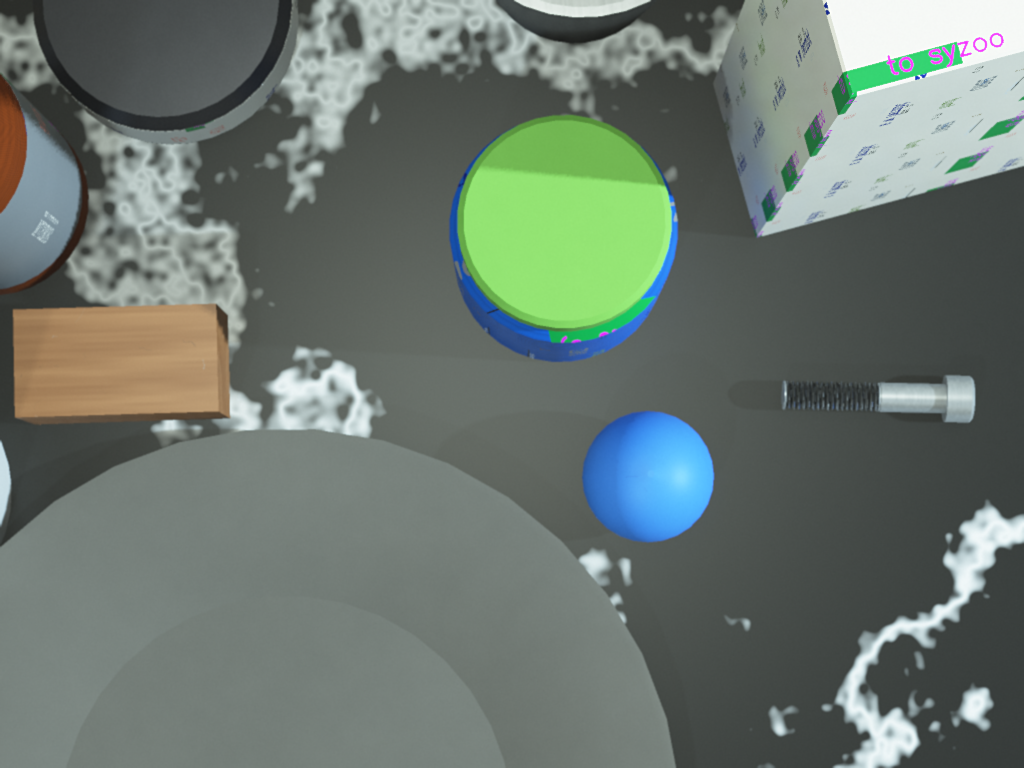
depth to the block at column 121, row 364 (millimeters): 897
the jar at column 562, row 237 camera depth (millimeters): 839
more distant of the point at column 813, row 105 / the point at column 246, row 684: point at column 246, row 684
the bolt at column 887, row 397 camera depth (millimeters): 920
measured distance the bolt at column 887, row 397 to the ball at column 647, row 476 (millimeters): 91
